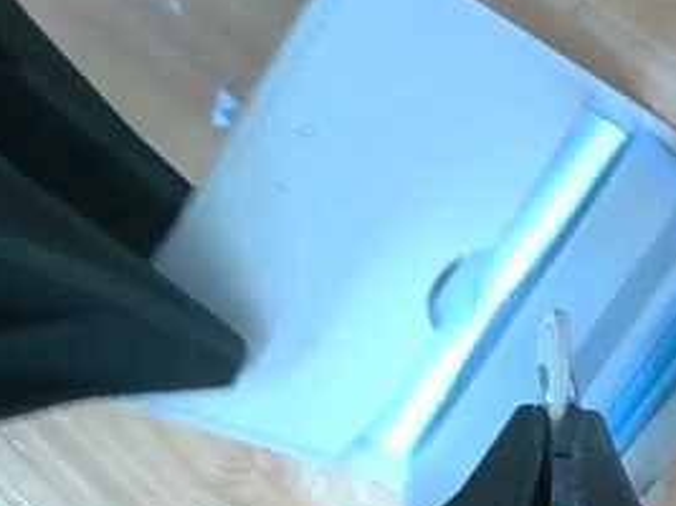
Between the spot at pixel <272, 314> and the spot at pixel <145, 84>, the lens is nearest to the spot at pixel <272, 314>.
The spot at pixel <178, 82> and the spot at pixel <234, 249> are 3.3 in apart.
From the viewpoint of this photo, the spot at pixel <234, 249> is 8.4 in away.
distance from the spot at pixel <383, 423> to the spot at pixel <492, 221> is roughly 2.0 in
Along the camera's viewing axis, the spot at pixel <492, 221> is 8.6 in out.
